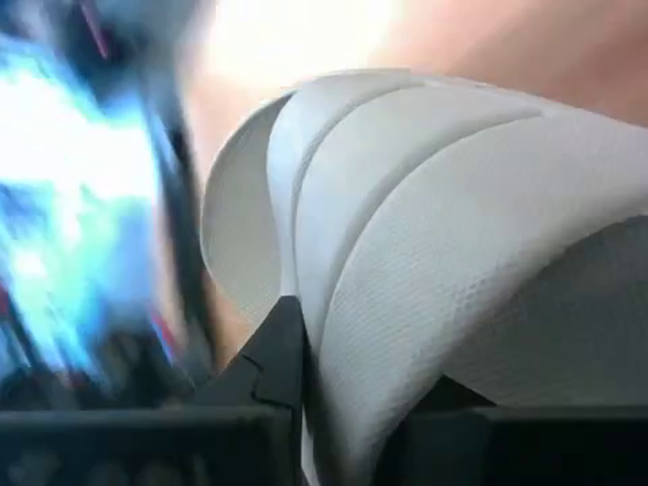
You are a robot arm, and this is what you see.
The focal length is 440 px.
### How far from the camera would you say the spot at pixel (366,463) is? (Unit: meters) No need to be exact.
0.07 meters

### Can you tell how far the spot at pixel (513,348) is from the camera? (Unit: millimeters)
131 millimeters

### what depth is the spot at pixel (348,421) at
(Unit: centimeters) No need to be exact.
7 centimeters

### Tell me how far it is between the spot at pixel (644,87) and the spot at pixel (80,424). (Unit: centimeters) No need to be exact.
32 centimeters

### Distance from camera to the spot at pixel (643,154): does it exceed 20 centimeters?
No

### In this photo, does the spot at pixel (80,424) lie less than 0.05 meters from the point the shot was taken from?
Yes

